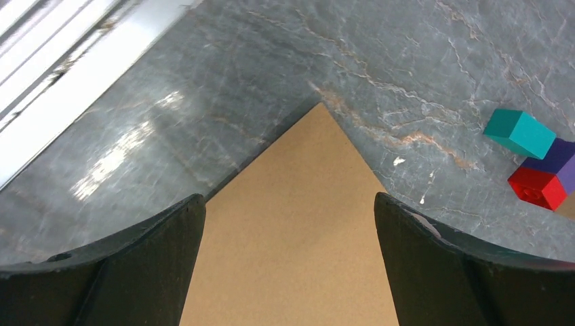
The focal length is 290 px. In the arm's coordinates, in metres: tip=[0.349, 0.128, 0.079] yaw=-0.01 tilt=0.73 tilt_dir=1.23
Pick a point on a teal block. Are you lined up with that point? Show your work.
Teal block: at (514, 128)
Spot straight below the gripper: (263, 172)
Offset right in the image ~ 0.204 m
Offset up in the image ~ 0.027 m
Image right, in the arm's axes = (cos(yaw), sin(yaw)) = (cos(-0.01), sin(-0.01)) = (1.000, -0.010)
Image up, in the arm's axes = (-sin(yaw), cos(yaw)) = (0.010, 1.000)
Move = offset right * image right + offset up * image up = 0.204 * (1.000, -0.010) + 0.027 * (0.010, 1.000) = (0.204, 0.025) m
New position = tip + move = (0.349, 0.128) + (0.204, 0.025) = (0.553, 0.153) m
Distance to move = sqrt(0.204**2 + 0.025**2) = 0.206 m
Lined up (within 0.02 m)? 0.206 >= 0.02, so no
